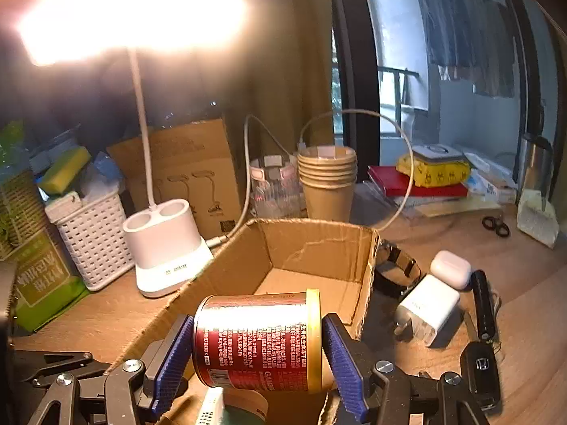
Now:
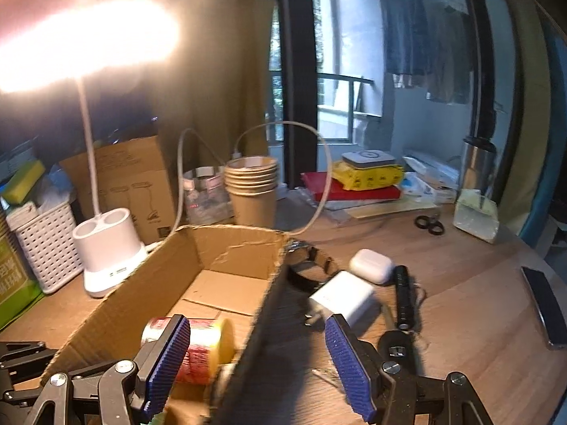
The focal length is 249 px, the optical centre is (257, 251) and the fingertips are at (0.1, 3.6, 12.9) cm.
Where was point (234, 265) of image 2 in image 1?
[311, 264]
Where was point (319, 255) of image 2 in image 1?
[401, 256]
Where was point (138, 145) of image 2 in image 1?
[199, 130]
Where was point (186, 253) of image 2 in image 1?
[257, 249]
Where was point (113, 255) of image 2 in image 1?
[169, 251]
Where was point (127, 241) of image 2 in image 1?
[185, 236]
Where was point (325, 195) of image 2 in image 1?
[409, 190]
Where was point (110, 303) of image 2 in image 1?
[173, 310]
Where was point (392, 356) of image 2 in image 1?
[478, 369]
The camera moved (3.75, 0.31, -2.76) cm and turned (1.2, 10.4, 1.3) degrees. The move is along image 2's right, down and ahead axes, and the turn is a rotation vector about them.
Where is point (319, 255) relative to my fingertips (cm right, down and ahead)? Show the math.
Same point in image 1: (401, 256)
Lens distortion: too large to triangulate
Depth ≈ 29.5 cm
Right of the camera ≈ 7.5 cm
Down from the camera ≈ 0.5 cm
Offset = (right, down, depth) − fingertips = (7.5, 0.5, 29.5) − (0.1, 3.6, 12.9) = (7.4, -3.1, 16.6) cm
Would the fingertips close on that exact spot? no
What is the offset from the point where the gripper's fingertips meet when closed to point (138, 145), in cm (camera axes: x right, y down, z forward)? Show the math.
Same point in image 1: (199, 130)
Lens distortion: too large to triangulate
Depth ≈ 26.5 cm
Right of the camera ≈ -14.9 cm
Down from the camera ≈ -13.3 cm
Offset = (right, down, depth) − fingertips = (-14.9, -13.3, 26.5) − (0.1, 3.6, 12.9) = (-15.0, -16.9, 13.6) cm
Would the fingertips close on that exact spot? no
